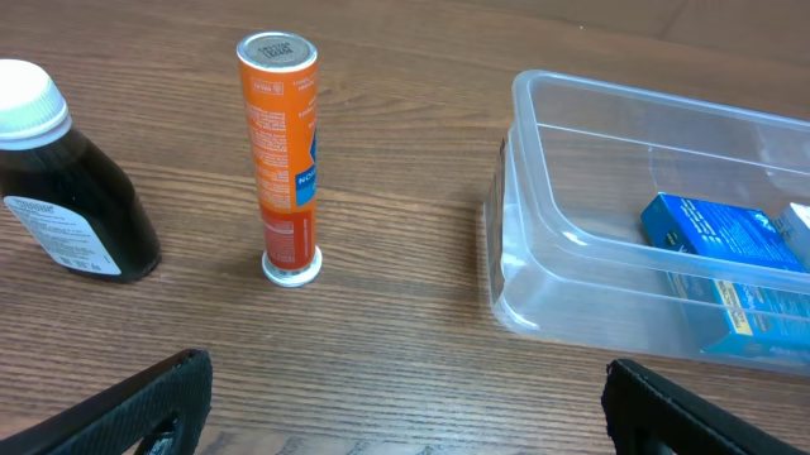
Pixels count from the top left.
In the end effector frame, the vertical misalignment between the approach axis and the orange bottle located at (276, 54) is 0.064 metres up.
The gripper-frame move from the fingertips to the white cap located at (34, 115) is 0.136 metres left, 0.044 metres up and 0.081 metres forward.
Relative to my fingers, the orange bottle is on my left.
The gap from the gripper tips to the blue box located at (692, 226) is around 0.251 metres.
In this image, the depth of the orange bottle is roughly 0.141 metres.
